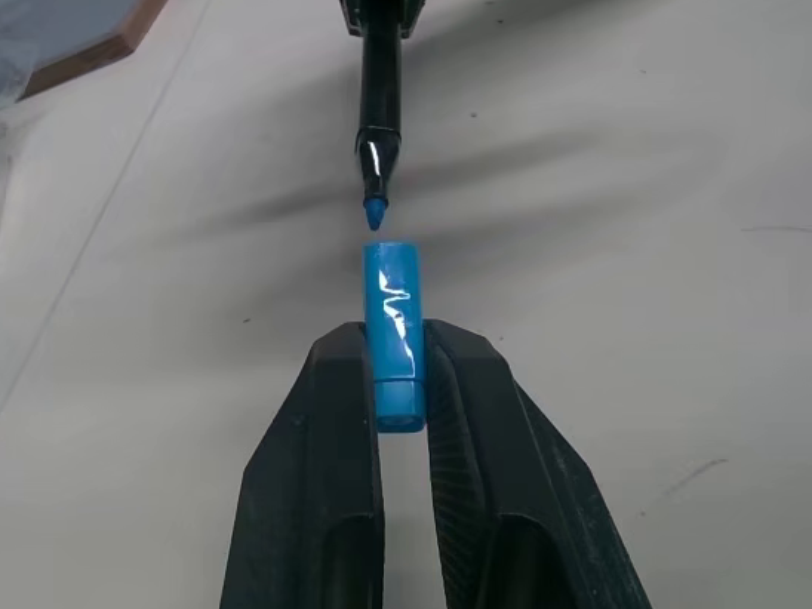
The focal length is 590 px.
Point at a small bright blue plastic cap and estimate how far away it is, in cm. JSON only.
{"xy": [394, 338], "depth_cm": 9.6}
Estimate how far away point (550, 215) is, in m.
0.180
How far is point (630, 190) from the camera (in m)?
0.173
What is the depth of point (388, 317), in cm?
9.8
